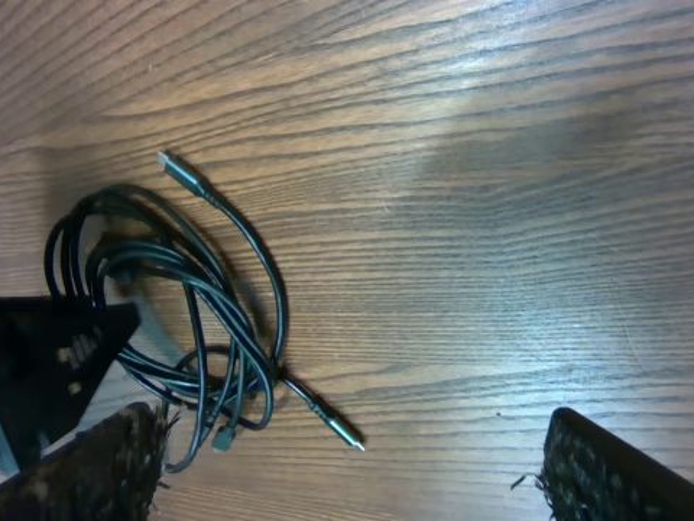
1. Please tell me the depth of the surface at (268, 385) as seen from the camera.
Maybe 0.281 m.
2. Given the surface at (392, 226) and the surface at (612, 197), return the one farther from the camera.
That would be the surface at (392, 226).
3. Which of the surface at (605, 468) and the surface at (138, 45) is the camera farther from?
The farther one is the surface at (138, 45).
4. distance from camera to the surface at (220, 233)?
It's roughly 0.264 m from the lens.
5. How distant is the surface at (392, 226) from the surface at (138, 45)?
About 0.156 m.
6. Along the viewing direction, how far away is the surface at (107, 322)?
The depth is 0.277 m.
